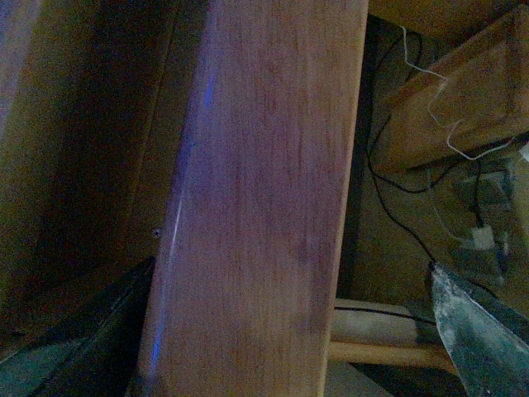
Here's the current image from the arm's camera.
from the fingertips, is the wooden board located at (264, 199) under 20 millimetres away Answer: No.
